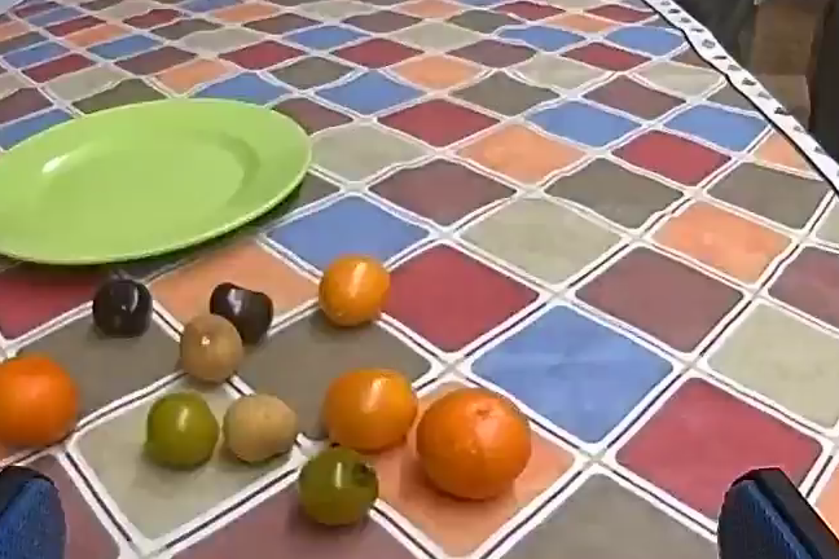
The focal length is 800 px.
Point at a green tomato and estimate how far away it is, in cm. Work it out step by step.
Location: (341, 484)
Edges: (302, 467), (370, 508)
Span in the image = √((370 − 302)² + (508 − 467)²) = 79 px
Real span ≈ 2.6 cm
Distance from the camera = focal length × real span ÷ span in the image = 800 × 2.6 ÷ 79 = 26.3 cm
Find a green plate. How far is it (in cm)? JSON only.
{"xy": [139, 180], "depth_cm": 48.9}
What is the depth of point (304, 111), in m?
0.59
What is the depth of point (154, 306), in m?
0.38
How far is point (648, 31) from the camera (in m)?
0.78
